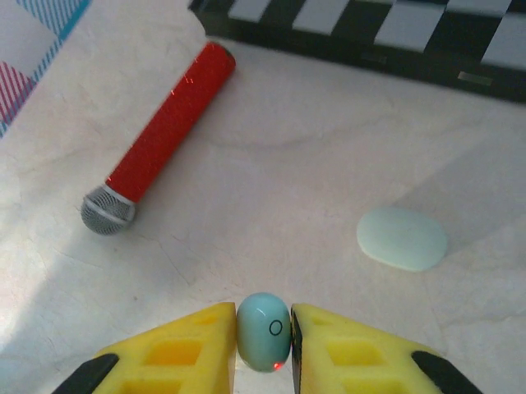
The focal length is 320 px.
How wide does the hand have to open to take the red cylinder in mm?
37
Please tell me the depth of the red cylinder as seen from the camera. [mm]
333
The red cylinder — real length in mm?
183
